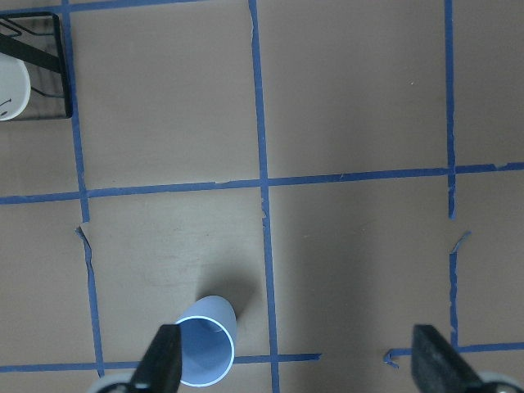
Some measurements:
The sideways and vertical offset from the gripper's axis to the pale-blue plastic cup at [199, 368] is 9.0 centimeters to the left and 17.5 centimeters down.
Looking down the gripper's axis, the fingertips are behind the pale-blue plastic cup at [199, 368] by 27.2 centimeters.
